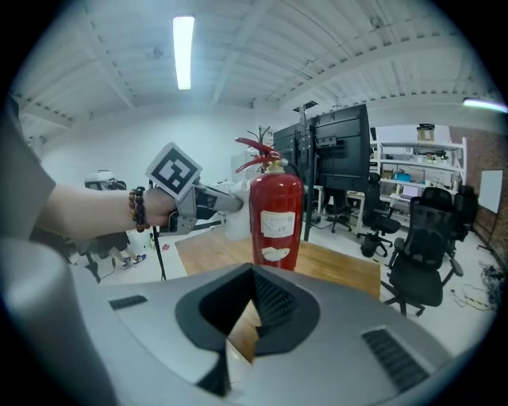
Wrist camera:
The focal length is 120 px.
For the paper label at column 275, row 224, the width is 0.071 m.
